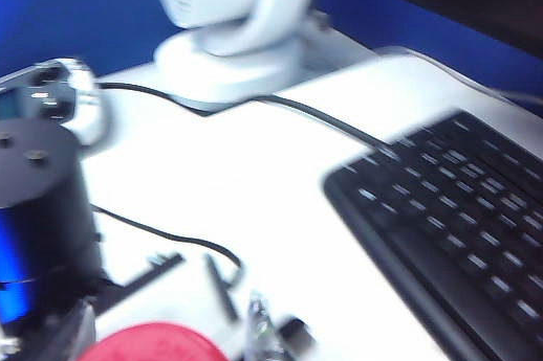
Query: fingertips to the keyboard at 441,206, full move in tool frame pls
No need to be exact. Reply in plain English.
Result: The hand-frame displacement from the fingertips to the keyboard at 441,206 is 0.17 m right, 0.16 m down and 0.21 m forward.
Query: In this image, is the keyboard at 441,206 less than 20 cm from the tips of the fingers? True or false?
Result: false
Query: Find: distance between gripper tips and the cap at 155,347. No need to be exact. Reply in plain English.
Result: Measured from the fingertips, the cap at 155,347 is 0.01 m away.
